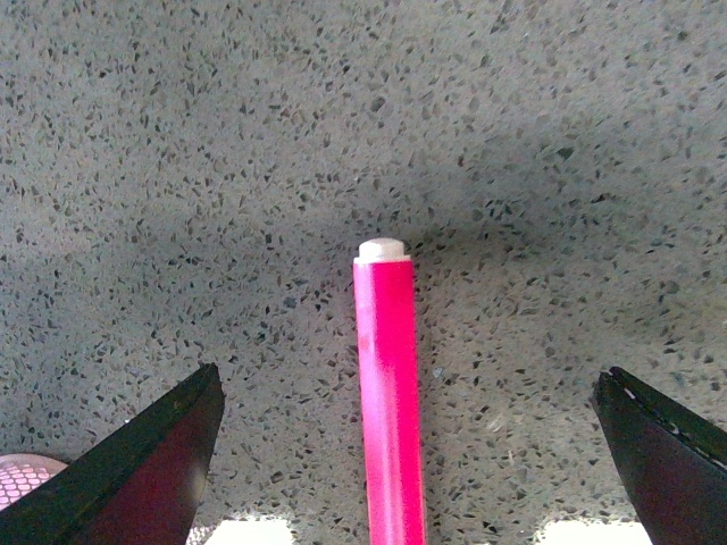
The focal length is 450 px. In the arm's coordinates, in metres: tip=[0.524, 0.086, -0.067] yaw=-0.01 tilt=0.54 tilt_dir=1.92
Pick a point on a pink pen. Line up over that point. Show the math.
Pink pen: at (382, 267)
Going straight down, the gripper lands at: (407, 364)
Error right in the picture ~ -0.006 m
Error up in the picture ~ 0.025 m
Picture right, in the arm's axes = (cos(yaw), sin(yaw)) = (cos(-0.01), sin(-0.01)) = (1.000, -0.010)
Picture up, in the arm's axes = (-sin(yaw), cos(yaw)) = (0.010, 1.000)
Move = error right * picture right + error up * picture up = -0.006 * (1.000, -0.010) + 0.025 * (0.010, 1.000) = (-0.006, 0.025) m
Goal = tip + move = (0.524, 0.086) + (-0.006, 0.025) = (0.518, 0.111) m
Distance to move = sqrt((-0.006)**2 + 0.025**2) = 0.026 m
Lined up before moving (within 0.02 m)? 0.026 >= 0.02, so no
